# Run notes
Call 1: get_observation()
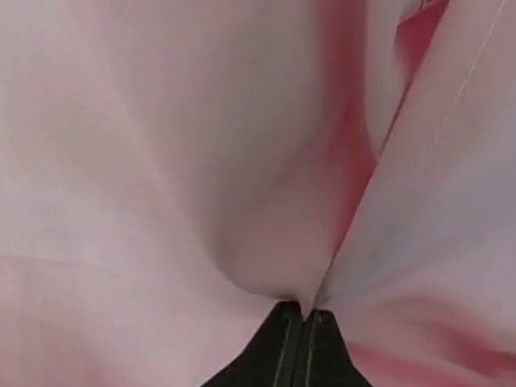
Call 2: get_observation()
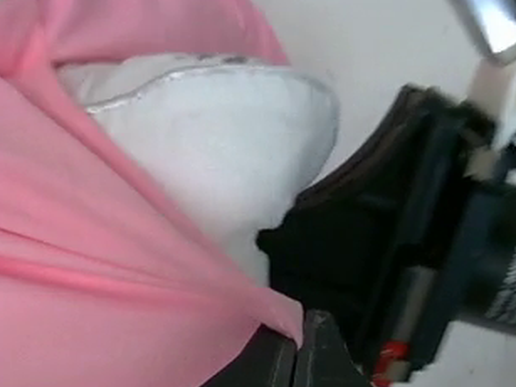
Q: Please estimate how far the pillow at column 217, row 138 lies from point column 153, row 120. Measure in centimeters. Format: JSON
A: {"value_cm": 2.5}
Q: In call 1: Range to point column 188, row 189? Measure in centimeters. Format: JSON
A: {"value_cm": 15.5}
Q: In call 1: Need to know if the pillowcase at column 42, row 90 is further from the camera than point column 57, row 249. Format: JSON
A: {"value": false}
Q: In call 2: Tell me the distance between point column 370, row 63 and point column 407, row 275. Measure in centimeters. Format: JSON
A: {"value_cm": 39.4}
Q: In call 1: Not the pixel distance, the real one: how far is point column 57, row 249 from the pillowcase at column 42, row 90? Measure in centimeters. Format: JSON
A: {"value_cm": 4.2}
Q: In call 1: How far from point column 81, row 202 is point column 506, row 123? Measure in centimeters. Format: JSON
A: {"value_cm": 10.2}
